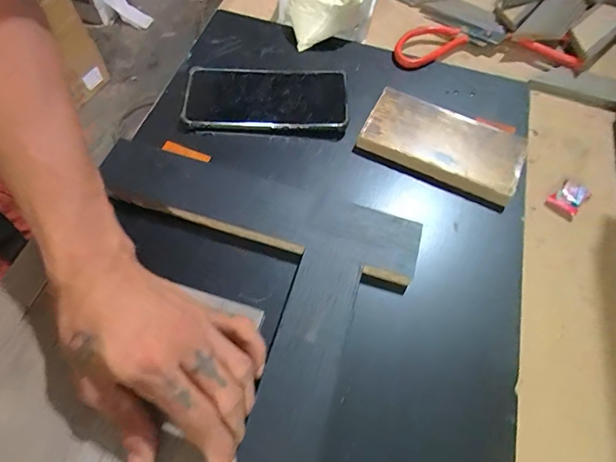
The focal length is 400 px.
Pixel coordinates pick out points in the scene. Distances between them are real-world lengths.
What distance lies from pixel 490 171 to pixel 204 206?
10.47 inches

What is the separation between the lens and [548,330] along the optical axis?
1.075ft

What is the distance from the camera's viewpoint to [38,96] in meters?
0.27

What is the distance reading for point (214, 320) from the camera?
0.27 metres

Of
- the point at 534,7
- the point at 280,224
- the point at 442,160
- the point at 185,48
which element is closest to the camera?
the point at 280,224

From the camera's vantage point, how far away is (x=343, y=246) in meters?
0.33

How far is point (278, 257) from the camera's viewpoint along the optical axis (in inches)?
13.50

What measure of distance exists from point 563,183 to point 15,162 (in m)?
0.45

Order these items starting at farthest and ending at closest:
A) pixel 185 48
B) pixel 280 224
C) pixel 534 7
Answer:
pixel 185 48 > pixel 534 7 > pixel 280 224

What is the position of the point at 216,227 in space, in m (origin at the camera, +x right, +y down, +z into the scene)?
(-0.078, -0.003, 0.343)

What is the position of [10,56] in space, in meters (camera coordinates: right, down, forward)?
(-0.196, -0.115, 0.264)

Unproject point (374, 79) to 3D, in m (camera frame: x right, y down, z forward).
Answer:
(0.074, -0.169, 0.447)

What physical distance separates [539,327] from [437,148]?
0.592 feet

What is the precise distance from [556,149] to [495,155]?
9.1cm

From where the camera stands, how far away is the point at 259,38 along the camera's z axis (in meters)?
0.47

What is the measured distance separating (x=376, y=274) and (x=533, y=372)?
142 mm

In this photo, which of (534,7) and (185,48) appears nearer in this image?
(534,7)

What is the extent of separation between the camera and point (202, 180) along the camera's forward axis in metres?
0.37

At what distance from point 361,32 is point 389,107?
0.12 m

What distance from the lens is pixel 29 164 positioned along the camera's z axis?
0.837ft

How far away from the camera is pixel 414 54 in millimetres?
469

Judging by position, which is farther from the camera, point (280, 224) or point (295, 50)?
point (295, 50)

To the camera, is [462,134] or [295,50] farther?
[295,50]
